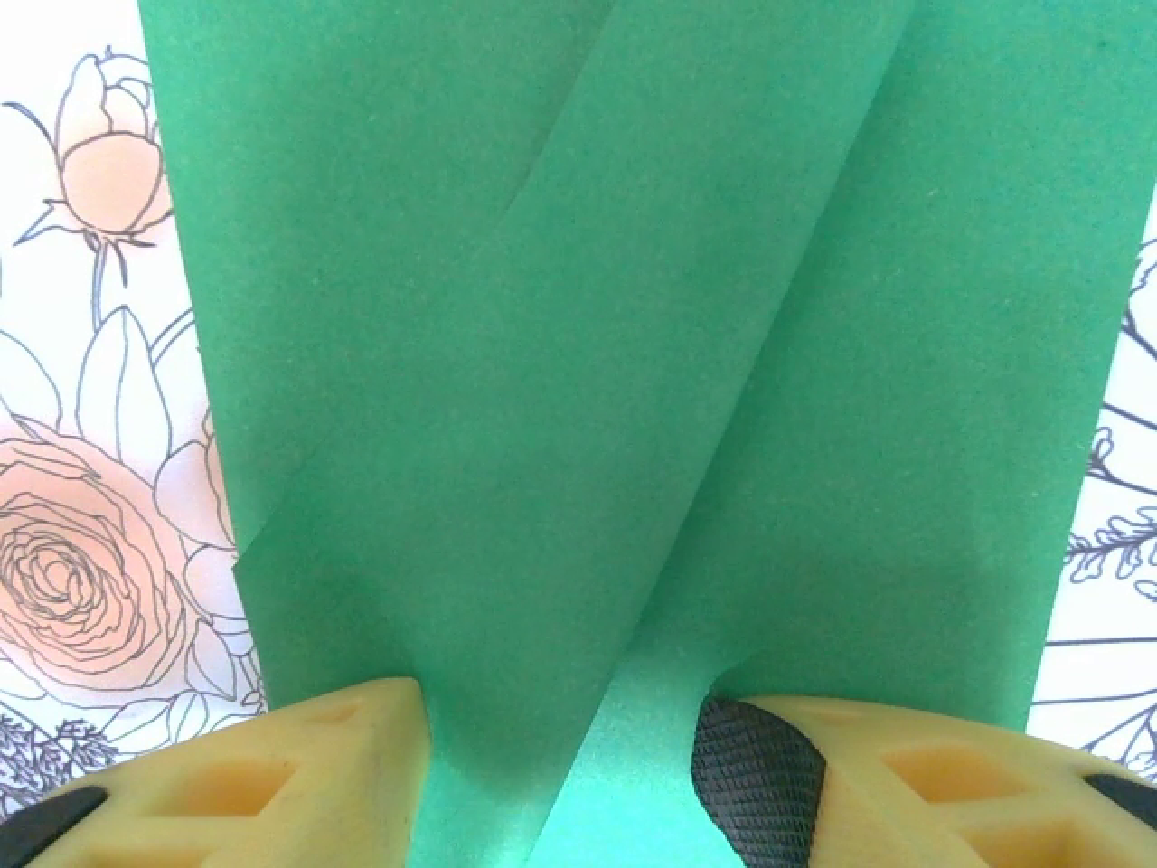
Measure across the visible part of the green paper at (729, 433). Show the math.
Physical size ≈ 8.5 cm
Endpoints: (219, 433), (1087, 433)
Apparent size = 1087 − 219 = 868 px
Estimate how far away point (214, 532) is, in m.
0.079
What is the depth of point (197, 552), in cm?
8.0
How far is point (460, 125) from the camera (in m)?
0.062
